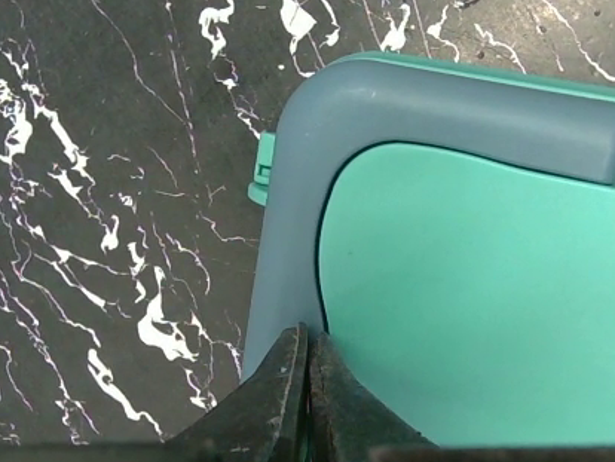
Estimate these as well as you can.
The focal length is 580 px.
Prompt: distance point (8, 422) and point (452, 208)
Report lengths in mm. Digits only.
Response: 369

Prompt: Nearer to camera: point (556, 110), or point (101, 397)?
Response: point (556, 110)

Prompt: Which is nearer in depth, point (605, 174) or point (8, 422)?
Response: point (605, 174)

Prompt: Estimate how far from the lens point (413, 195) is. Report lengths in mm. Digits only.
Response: 133

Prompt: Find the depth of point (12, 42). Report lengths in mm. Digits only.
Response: 325

